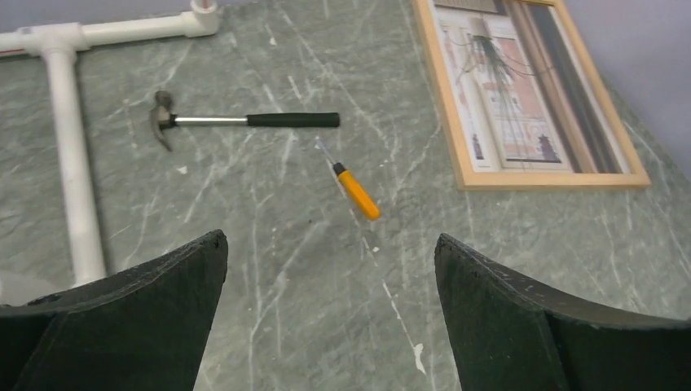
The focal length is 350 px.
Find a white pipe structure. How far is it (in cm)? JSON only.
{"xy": [69, 155], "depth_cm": 38.6}
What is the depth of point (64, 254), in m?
0.370
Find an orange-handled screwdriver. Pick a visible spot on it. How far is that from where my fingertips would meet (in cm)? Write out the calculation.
Where the fingertips would meet: at (330, 239), depth ≈ 14.9 cm
Orange-handled screwdriver: at (356, 190), depth ≈ 45.3 cm
Ahead = object depth − fingertip depth = 45.3 − 14.9 = 30.4 cm
Right of the fingertips ≈ 2.1 cm
Down from the fingertips ≈ -2.7 cm
Straight-line distance = √(ahead² + right² + down²) = √(30.4² + 2.1² + (-2.7)²) = 30.6 cm
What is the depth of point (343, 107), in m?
0.521
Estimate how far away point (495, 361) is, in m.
0.089
